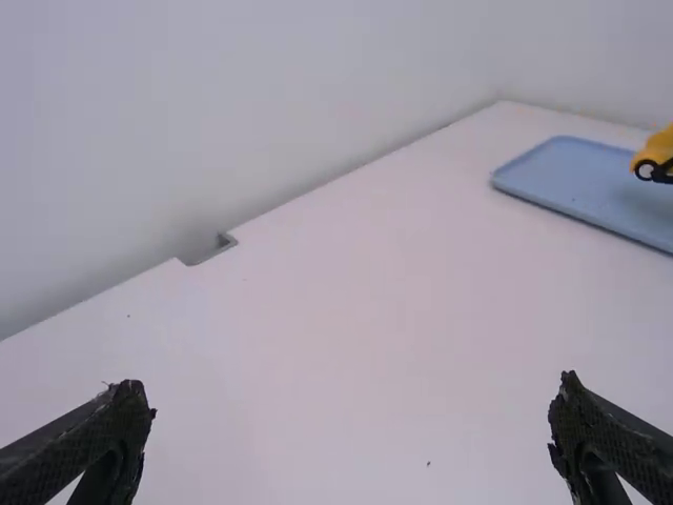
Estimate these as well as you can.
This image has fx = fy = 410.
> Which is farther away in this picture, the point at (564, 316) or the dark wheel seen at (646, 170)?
the dark wheel seen at (646, 170)
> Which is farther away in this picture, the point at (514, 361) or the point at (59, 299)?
the point at (59, 299)
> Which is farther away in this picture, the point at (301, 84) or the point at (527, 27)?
the point at (527, 27)
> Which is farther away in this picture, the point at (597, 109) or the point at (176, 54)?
the point at (597, 109)
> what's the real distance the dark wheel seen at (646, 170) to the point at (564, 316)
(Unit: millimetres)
260 millimeters
